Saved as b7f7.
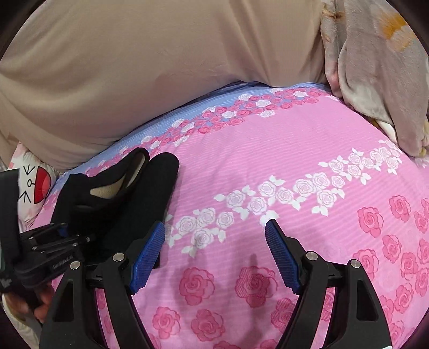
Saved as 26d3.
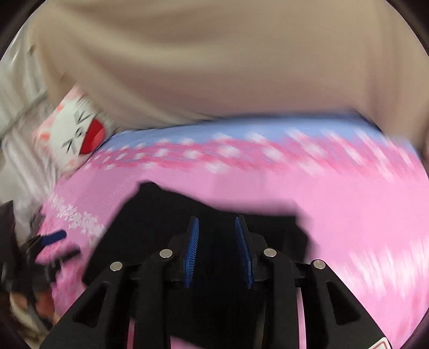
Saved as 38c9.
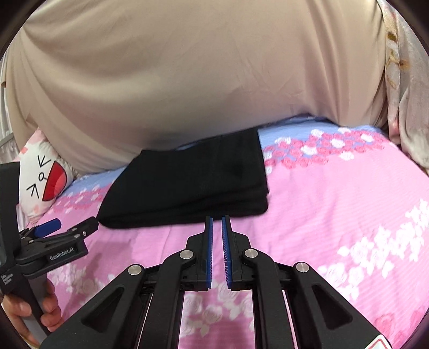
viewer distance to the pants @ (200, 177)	22.5 cm
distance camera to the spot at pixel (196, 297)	13.1 cm
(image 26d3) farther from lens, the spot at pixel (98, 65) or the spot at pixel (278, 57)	the spot at pixel (98, 65)
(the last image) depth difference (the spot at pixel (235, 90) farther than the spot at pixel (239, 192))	12.5 cm
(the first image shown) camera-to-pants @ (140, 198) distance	20.0 cm
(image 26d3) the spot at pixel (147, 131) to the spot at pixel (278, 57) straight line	53.7 cm
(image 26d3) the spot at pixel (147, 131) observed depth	60.3 cm
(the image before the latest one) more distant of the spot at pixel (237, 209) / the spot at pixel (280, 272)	the spot at pixel (237, 209)
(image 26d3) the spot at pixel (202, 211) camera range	26.6 cm
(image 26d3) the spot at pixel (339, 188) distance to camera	23.1 cm
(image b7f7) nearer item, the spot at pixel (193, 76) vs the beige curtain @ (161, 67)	the beige curtain @ (161, 67)
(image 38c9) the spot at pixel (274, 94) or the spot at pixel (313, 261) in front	the spot at pixel (313, 261)
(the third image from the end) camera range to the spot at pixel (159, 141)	37.8 cm
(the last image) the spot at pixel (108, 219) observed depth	23.5 cm
